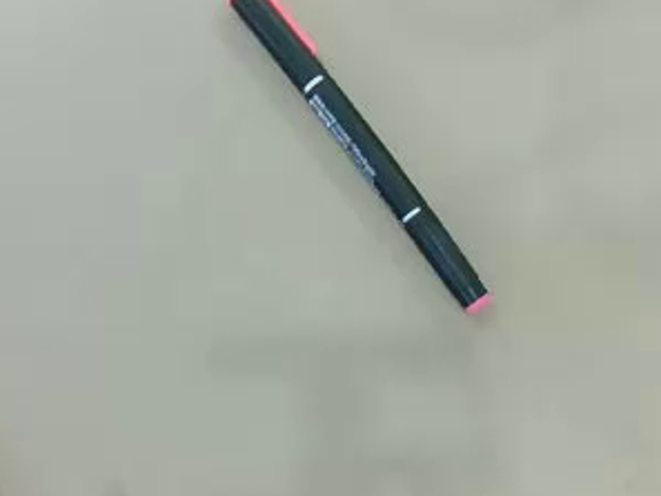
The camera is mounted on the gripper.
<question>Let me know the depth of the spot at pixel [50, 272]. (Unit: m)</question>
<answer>0.257m.</answer>
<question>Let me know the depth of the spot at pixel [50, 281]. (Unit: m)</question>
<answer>0.257m.</answer>
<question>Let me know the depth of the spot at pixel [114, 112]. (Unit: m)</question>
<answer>0.268m.</answer>
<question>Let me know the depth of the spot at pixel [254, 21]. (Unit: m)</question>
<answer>0.264m.</answer>
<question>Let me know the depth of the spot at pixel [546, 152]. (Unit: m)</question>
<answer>0.261m.</answer>
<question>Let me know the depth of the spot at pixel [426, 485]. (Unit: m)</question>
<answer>0.241m.</answer>
